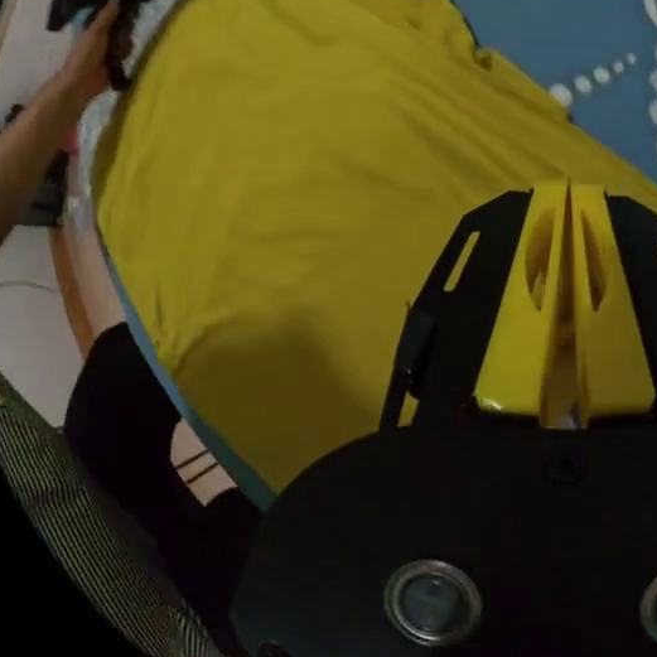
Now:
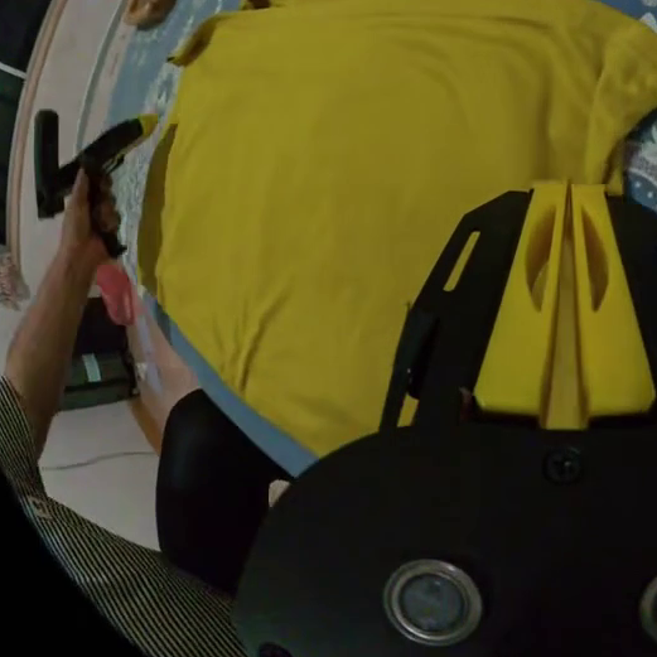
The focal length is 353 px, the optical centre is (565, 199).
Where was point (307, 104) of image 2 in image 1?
[296, 136]
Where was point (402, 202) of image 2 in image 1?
[374, 320]
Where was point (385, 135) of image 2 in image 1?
[372, 239]
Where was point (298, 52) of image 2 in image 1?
[303, 57]
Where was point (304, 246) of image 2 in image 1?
[262, 292]
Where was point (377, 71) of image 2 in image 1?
[382, 154]
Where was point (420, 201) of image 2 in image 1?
[392, 329]
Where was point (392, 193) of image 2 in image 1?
[365, 305]
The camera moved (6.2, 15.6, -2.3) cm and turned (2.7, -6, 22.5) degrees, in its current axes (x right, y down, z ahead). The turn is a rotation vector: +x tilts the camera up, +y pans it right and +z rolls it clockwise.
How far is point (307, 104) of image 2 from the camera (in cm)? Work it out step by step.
In image 1: (296, 136)
Lens distortion: too large to triangulate
Estimated depth ≈ 32.6 cm
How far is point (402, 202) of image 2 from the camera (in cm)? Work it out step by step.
In image 1: (374, 320)
Lens distortion: too large to triangulate
Estimated depth ≈ 28.7 cm
